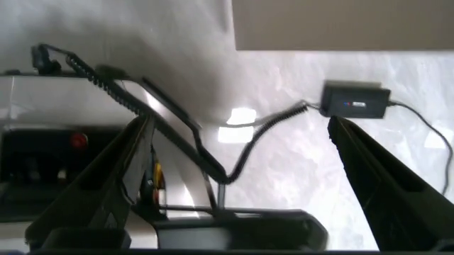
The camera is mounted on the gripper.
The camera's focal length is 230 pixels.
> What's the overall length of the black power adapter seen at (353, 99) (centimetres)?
21.2
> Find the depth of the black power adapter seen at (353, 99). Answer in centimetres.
70.4
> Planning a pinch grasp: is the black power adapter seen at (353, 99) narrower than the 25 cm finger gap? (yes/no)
Yes
